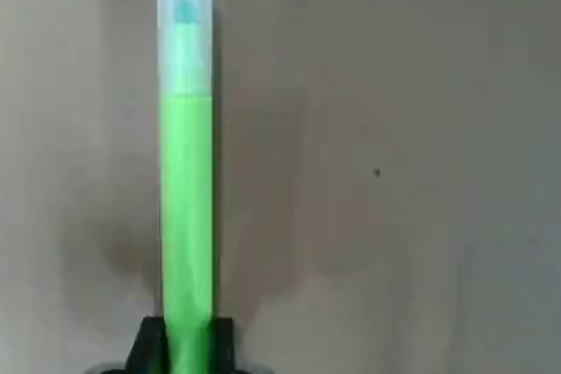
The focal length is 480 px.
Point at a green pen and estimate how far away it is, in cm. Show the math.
Location: (187, 208)
Opposite edges: (159, 180), (213, 179)
Apparent span = √((213 - 159)² + (180 - 179)²) = 54 px
True span ≈ 1.5 cm
Depth = focal length · true span / apparent span = 480 · 1.5 / 54 = 13.3 cm
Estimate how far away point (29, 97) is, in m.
0.150
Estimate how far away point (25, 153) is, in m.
0.154
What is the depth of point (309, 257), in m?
0.157
